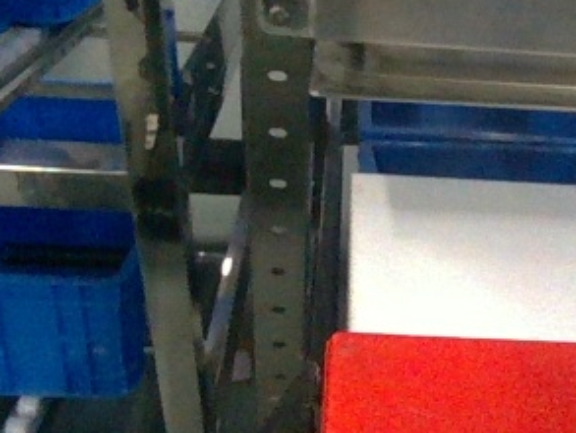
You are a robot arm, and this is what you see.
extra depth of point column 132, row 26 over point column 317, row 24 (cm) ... 13.8
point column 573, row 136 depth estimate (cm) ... 107.8
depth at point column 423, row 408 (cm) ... 8.0
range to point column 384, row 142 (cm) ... 103.0
